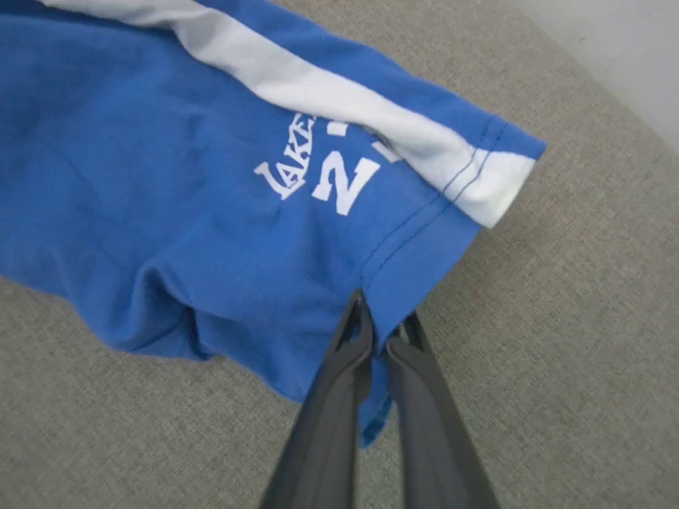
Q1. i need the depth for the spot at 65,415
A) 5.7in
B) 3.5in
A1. A

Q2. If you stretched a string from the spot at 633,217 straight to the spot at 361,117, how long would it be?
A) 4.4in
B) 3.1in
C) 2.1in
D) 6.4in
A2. D

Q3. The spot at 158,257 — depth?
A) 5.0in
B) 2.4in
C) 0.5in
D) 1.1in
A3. A

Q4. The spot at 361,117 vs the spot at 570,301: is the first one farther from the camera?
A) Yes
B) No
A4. B

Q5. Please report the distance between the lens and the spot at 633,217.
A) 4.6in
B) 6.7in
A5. B

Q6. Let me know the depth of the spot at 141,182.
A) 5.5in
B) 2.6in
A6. A

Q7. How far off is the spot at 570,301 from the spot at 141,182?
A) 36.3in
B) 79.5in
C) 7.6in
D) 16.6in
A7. C

